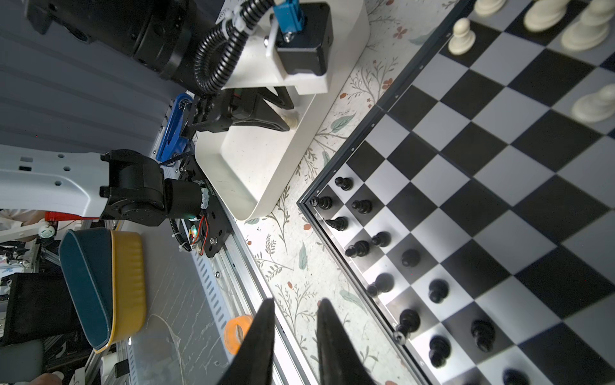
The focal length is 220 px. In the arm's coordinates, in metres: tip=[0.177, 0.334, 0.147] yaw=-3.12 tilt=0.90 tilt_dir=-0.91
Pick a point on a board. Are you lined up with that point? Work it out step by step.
Board: pixel (483, 175)
Going straight down, the gripper lands at: (375, 274)
Gap right in the picture ≈ 0.080 m
Gap up in the picture ≈ 0.067 m
Picture right, in the arm's axes = (cos(yaw), sin(yaw)) = (cos(-3.12), sin(-3.12)) = (-1.000, -0.022)
Picture up, in the arm's axes = (-sin(yaw), cos(yaw)) = (0.022, -1.000)
Move = gap right × picture right + gap up × picture up = 0.080 × (-1.000, -0.022) + 0.067 × (0.022, -1.000) = (-0.079, -0.069) m
New position = tip + move = (0.177, 0.334) + (-0.079, -0.069) = (0.098, 0.265) m
Length of the move = √((-0.079)² + (-0.069)²) = 0.105 m
Lined up (within 0.02 m)? 0.105 ≥ 0.02, so no
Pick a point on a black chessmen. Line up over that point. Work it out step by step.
Black chessmen: pixel (342, 182)
Going straight down, the gripper lands at: (375, 274)
Gap right in the picture ≈ -0.020 m
Gap up in the picture ≈ 0.075 m
Picture right, in the arm's axes = (cos(yaw), sin(yaw)) = (cos(-3.12), sin(-3.12)) = (-1.000, -0.022)
Picture up, in the arm's axes = (-sin(yaw), cos(yaw)) = (0.022, -1.000)
Move = gap right × picture right + gap up × picture up = -0.020 × (-1.000, -0.022) + 0.075 × (0.022, -1.000) = (0.022, -0.075) m
New position = tip + move = (0.177, 0.334) + (0.022, -0.075) = (0.199, 0.259) m
Length of the move = √(0.022² + (-0.075)²) = 0.078 m
Lined up before moving (within 0.02 m)? 0.078 ≥ 0.02, so no
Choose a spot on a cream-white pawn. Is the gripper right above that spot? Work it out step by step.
Cream-white pawn: pixel (462, 40)
Going straight down, the gripper lands at: (375, 274)
Gap right in the picture ≈ 0.082 m
Gap up in the picture ≈ 0.161 m
Picture right, in the arm's axes = (cos(yaw), sin(yaw)) = (cos(-3.12), sin(-3.12)) = (-1.000, -0.022)
Picture up, in the arm's axes = (-sin(yaw), cos(yaw)) = (0.022, -1.000)
Move = gap right × picture right + gap up × picture up = 0.082 × (-1.000, -0.022) + 0.161 × (0.022, -1.000) = (-0.078, -0.163) m
New position = tip + move = (0.177, 0.334) + (-0.078, -0.163) = (0.099, 0.171) m
Length of the move = √((-0.078)² + (-0.163)²) = 0.181 m
Lined up (within 0.02 m)? 0.181 ≥ 0.02, so no
